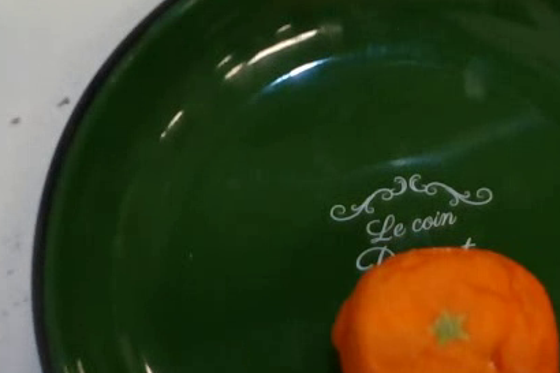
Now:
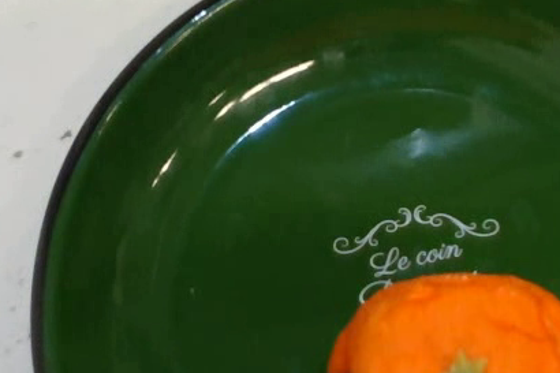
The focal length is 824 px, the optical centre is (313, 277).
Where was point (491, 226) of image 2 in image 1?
[484, 194]
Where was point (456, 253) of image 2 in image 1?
[451, 220]
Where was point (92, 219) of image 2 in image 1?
[93, 182]
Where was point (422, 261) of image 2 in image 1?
[418, 228]
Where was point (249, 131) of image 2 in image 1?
[248, 101]
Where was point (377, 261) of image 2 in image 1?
[373, 228]
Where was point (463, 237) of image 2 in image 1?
[458, 205]
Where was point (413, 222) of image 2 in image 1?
[408, 190]
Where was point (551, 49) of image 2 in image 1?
[542, 23]
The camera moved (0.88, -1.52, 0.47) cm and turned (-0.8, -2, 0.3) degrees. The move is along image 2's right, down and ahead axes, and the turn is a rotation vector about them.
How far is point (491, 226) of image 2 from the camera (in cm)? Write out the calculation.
Same point in image 1: (484, 194)
Lens distortion: small
Corrected for the turn = (484, 194) rotated by (0.8, 2, -0.3) degrees = (514, 181)
Disparity in y = 181 − 226 = -45 px
Pixels from centre = 181 − 277 = -96 px
Depth = (focal length × move down − pixels from centre × move ahead) / disparity = (824 × (-1.52) − (-96) × 0.47) / (-45) = (-1252.48 − (-45.12)) / (-45) = -1207.36 / (-45) = 26.8 cm
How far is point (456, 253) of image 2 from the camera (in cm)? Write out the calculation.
Same point in image 1: (451, 220)
Lens distortion: small
Corrected for the turn = (451, 220) rotated by (0.8, 2, -0.3) degrees = (481, 207)
Disparity in y = 207 − 253 = -46 px
Pixels from centre = 207 − 277 = -70 px
Depth = (focal length × move down − pixels from centre × move ahead) / disparity = (824 × (-1.52) − (-70) × 0.47) / (-46) = (-1252.48 − (-32.9)) / (-46) = -1219.58 / (-46) = 26.5 cm
